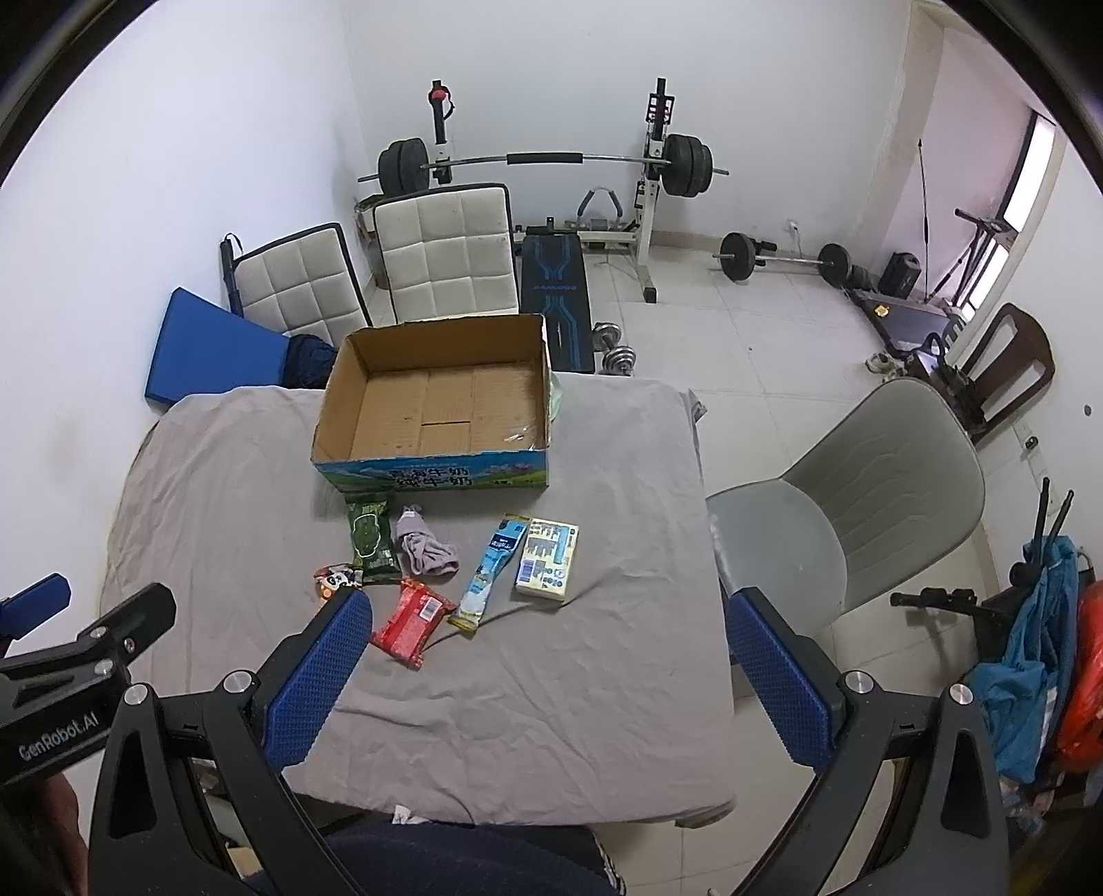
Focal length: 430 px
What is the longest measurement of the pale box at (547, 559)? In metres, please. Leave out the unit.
0.096
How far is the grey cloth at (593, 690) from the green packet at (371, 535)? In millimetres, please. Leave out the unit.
351
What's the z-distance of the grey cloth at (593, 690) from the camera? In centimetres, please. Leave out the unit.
46.0
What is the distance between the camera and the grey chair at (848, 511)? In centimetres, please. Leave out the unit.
82.0
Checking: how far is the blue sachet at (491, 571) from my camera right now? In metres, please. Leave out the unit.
0.529
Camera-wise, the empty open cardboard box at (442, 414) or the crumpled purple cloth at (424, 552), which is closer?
crumpled purple cloth
